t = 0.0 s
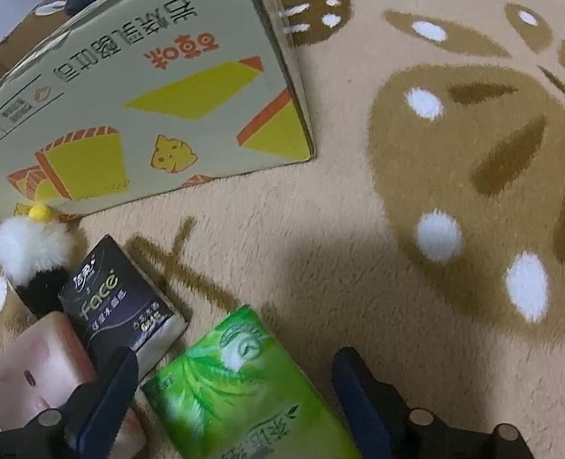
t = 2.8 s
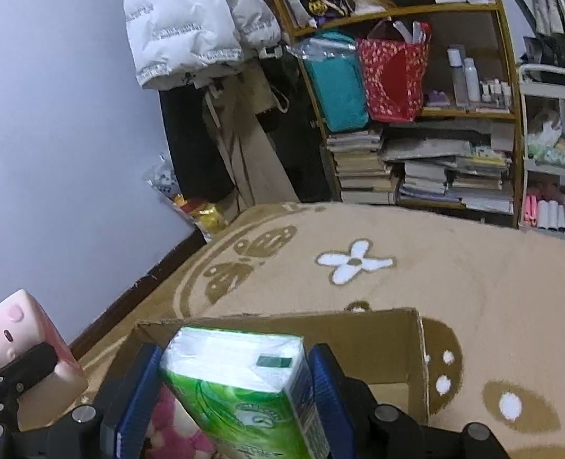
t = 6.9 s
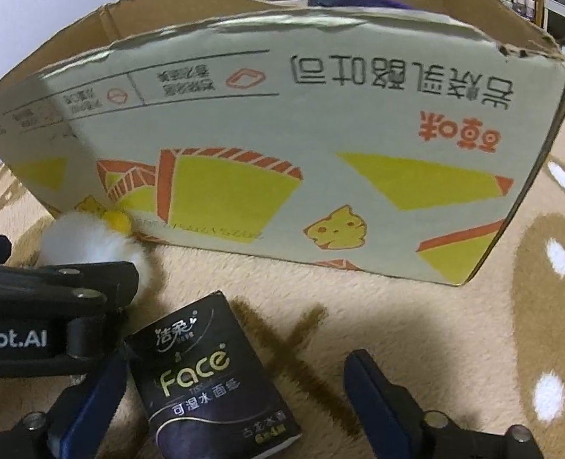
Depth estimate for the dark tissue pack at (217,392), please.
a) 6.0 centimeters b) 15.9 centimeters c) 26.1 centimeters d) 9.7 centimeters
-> d
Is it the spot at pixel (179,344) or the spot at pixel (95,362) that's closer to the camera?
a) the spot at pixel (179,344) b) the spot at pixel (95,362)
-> b
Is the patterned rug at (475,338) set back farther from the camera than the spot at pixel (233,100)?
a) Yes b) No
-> a
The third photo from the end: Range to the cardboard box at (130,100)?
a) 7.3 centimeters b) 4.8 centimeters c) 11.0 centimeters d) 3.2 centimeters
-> c
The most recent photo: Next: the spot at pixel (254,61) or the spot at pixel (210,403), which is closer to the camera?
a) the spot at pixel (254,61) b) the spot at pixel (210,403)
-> a
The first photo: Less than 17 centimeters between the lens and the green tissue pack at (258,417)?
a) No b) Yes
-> b
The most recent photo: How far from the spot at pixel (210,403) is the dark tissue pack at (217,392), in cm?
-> 0.5 centimeters
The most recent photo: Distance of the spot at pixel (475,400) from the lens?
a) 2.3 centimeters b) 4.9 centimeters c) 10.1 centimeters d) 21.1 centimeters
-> c
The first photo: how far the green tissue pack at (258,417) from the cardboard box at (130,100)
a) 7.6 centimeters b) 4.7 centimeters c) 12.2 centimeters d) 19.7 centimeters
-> c
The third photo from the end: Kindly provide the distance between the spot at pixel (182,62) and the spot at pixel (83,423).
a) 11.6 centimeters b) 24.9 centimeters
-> a
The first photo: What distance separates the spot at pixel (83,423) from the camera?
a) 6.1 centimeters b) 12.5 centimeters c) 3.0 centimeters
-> a
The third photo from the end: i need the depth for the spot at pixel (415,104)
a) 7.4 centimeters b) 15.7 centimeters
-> b
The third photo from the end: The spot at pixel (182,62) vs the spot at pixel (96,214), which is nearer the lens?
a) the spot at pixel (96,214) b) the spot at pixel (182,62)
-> b
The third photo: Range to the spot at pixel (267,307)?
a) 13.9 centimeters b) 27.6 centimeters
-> a
